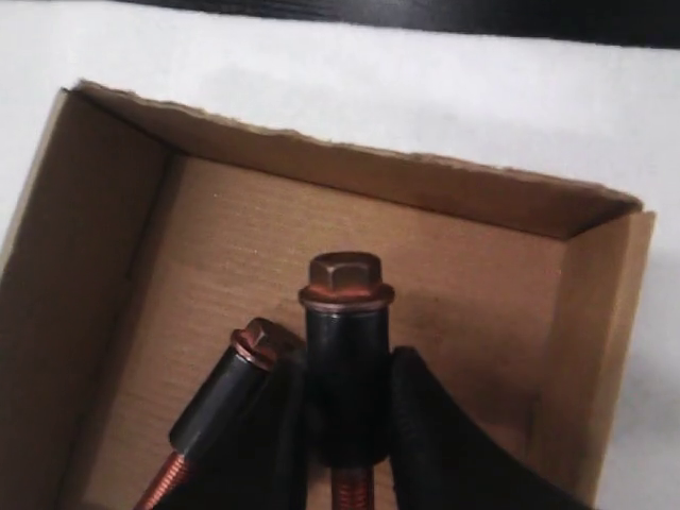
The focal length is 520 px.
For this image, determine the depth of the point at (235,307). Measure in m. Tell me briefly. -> Close to 0.190 m.
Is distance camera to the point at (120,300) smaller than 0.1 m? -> no
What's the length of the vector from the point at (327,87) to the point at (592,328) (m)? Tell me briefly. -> Estimated: 0.129 m.
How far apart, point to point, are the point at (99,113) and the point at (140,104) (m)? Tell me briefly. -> Roughly 0.021 m.
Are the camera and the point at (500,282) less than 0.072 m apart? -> no
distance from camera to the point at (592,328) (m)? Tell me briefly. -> Approximately 0.136 m.
